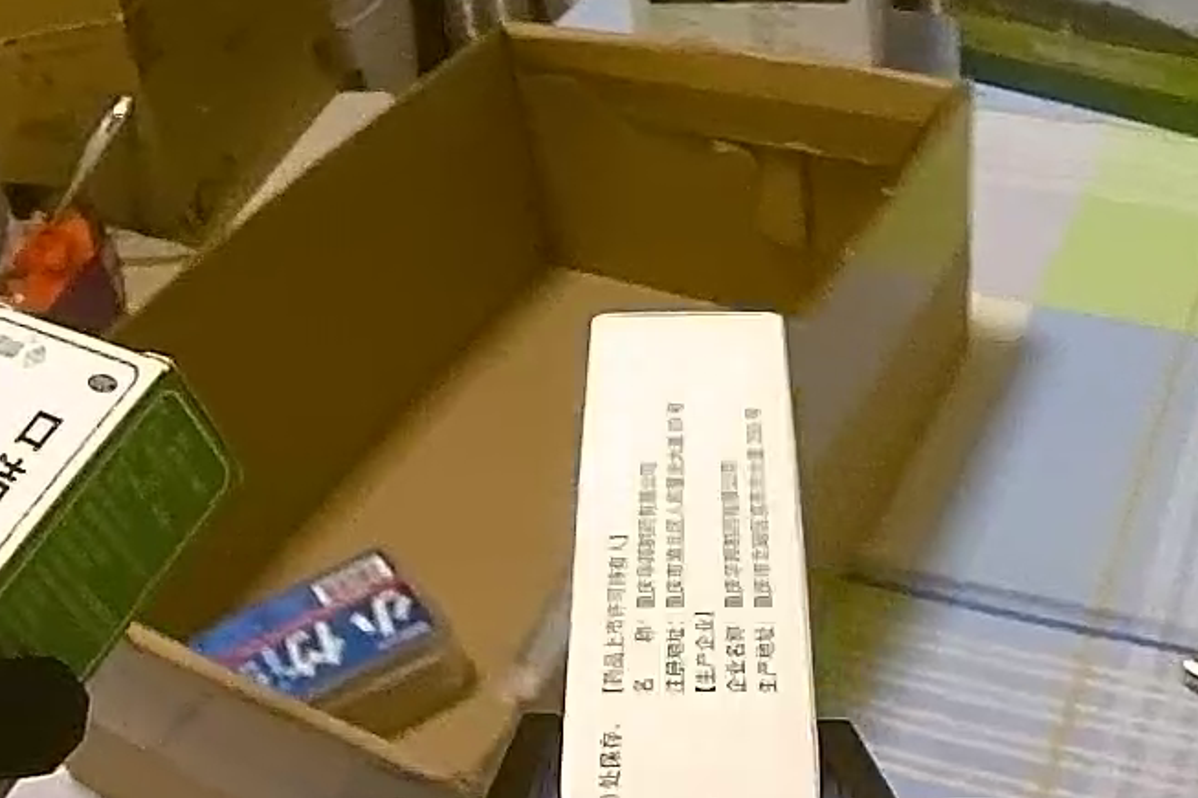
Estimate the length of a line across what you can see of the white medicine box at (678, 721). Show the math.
Real size: about 2.4 cm
Edges: (564, 723), (817, 719)
Size in the image = sqrt((817 - 564)^2 + (723 - 719)^2) = 253 px
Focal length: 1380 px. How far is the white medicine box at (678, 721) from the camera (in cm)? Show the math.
Depth = focal length * real size / size in the image = 1380 * 2.4 / 253 = 13.1 cm
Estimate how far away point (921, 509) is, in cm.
51.4
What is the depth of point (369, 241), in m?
0.540
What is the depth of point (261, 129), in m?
1.452
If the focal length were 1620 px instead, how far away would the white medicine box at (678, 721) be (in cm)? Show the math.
Depth = focal length * real size / size in the image = 1620 * 2.4 / 253 = 15.4 cm
